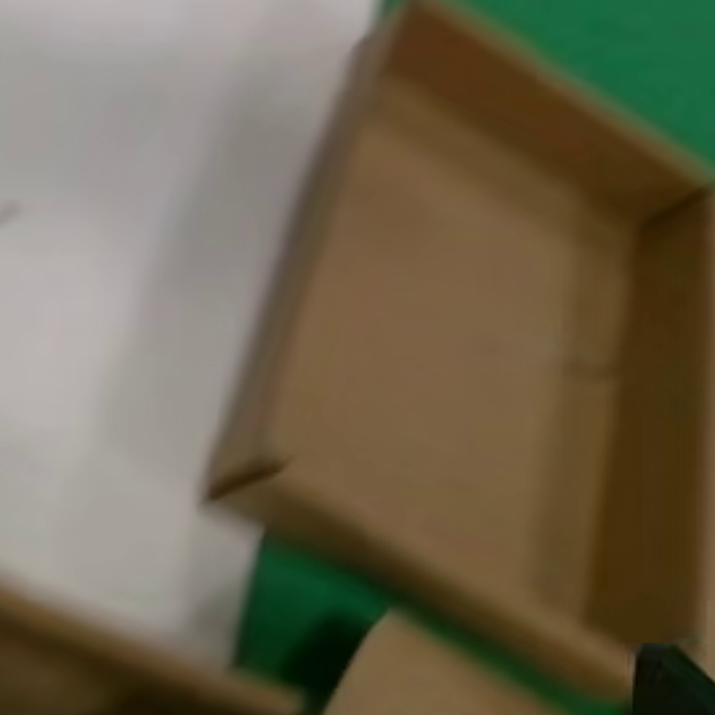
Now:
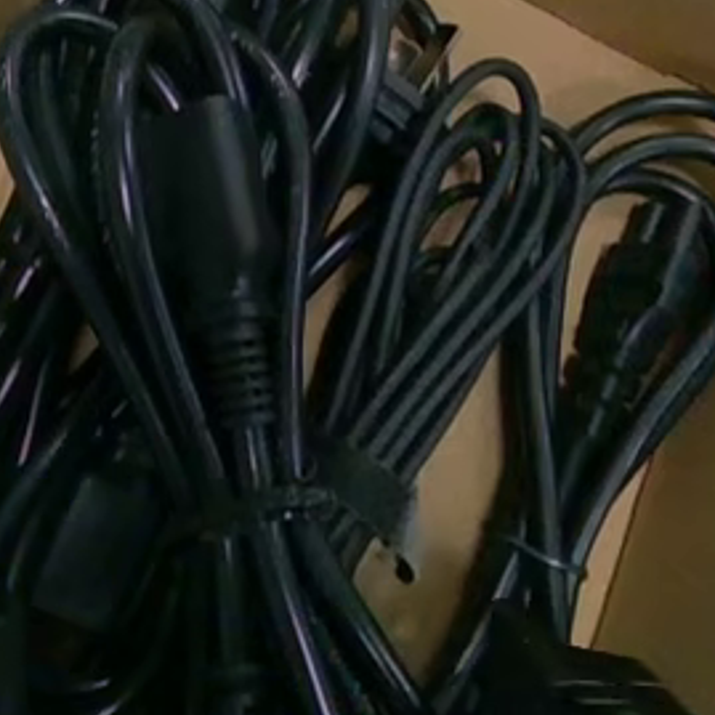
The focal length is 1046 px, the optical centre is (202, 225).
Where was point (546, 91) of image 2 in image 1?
out of view
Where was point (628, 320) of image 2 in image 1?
out of view
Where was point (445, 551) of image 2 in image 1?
out of view
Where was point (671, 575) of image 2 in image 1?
out of view
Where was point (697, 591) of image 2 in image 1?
out of view
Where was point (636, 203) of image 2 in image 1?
out of view
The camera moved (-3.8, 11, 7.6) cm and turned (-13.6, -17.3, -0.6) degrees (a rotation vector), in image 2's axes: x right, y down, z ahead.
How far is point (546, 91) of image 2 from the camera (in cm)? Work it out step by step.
Match in image 1: out of view, so can't triangulate
Depth by eye ≈ 26.1 cm
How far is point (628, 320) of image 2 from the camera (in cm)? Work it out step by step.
Match in image 1: out of view, so can't triangulate
Depth by eye ≈ 23.7 cm
